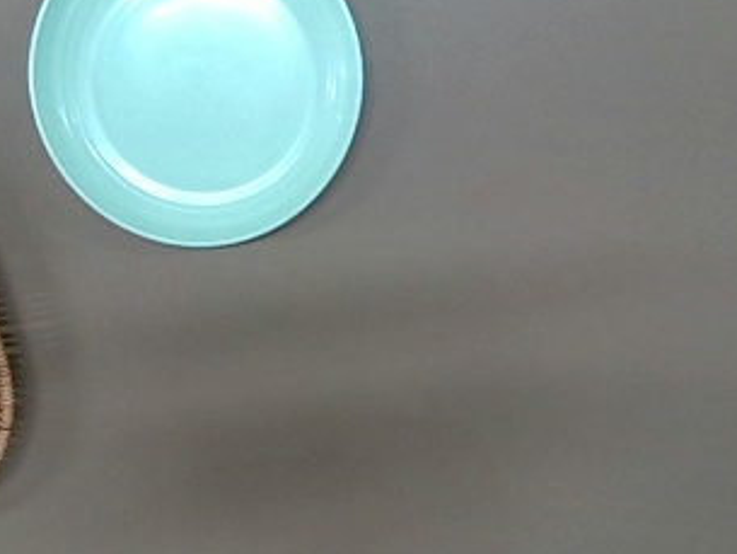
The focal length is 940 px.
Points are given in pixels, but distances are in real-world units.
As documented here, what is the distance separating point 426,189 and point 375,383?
129mm

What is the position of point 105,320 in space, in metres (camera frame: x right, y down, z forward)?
(-0.170, 0.028, 0.592)

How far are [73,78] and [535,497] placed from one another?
39.6 centimetres

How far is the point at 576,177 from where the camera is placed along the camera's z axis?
0.584 m

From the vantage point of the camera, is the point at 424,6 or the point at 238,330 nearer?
the point at 424,6

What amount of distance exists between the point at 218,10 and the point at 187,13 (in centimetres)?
1.9

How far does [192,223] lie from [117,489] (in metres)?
0.192

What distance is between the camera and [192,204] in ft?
1.866

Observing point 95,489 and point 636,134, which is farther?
point 95,489

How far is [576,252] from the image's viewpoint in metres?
0.594

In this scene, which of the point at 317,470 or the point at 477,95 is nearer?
the point at 477,95

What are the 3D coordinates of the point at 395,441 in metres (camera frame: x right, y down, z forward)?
(0.016, 0.107, 0.616)

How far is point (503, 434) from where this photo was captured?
618 millimetres

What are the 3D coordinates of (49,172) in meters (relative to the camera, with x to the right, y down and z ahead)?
(-0.199, -0.065, 0.571)

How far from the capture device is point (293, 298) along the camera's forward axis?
1.948ft

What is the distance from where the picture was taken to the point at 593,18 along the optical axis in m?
0.564

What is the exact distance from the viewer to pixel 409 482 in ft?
2.044

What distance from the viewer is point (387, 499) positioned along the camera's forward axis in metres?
0.625

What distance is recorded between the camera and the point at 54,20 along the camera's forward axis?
53.4cm

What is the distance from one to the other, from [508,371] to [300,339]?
13.5cm

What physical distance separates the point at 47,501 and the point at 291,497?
6.48 inches
